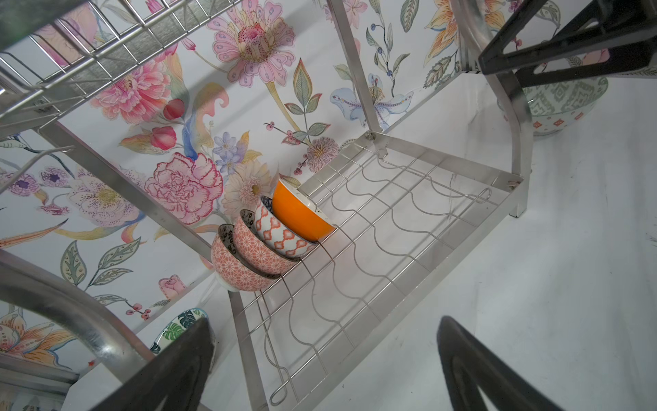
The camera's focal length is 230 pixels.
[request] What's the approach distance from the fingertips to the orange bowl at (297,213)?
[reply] 20.1cm
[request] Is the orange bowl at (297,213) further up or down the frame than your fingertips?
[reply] up
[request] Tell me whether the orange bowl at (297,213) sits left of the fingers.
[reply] yes
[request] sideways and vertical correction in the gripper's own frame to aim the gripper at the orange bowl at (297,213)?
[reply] left by 3.6cm; down by 6.3cm
